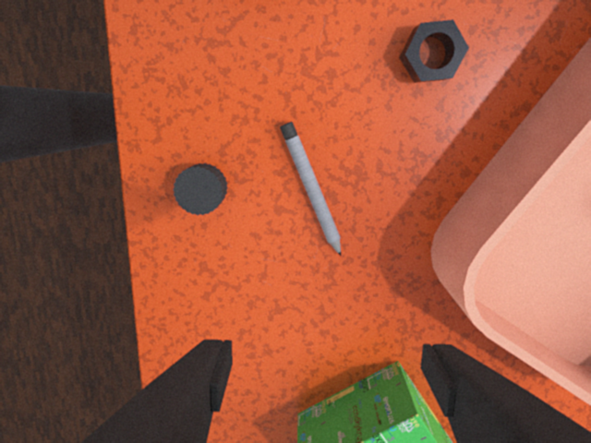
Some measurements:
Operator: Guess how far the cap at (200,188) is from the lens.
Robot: About 314mm.
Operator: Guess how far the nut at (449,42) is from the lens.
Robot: About 291mm.
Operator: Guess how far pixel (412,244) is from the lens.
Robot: About 345mm.
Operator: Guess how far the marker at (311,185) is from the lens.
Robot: About 323mm.
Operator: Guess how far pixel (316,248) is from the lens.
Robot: About 348mm.
